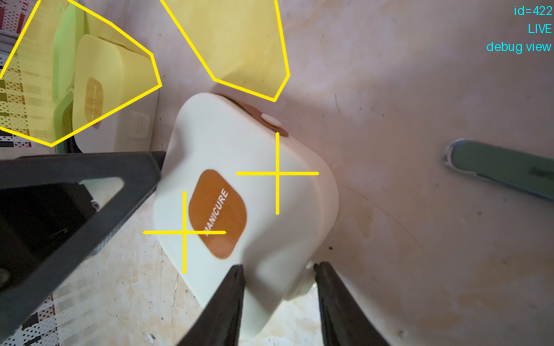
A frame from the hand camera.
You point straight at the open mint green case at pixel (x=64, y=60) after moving 31 cm to the left and 10 cm up.
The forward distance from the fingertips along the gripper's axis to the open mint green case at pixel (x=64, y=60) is 25 cm.
